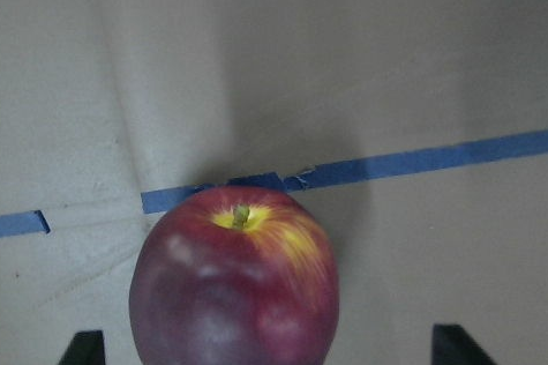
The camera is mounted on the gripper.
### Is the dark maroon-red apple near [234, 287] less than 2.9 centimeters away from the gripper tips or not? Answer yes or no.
yes

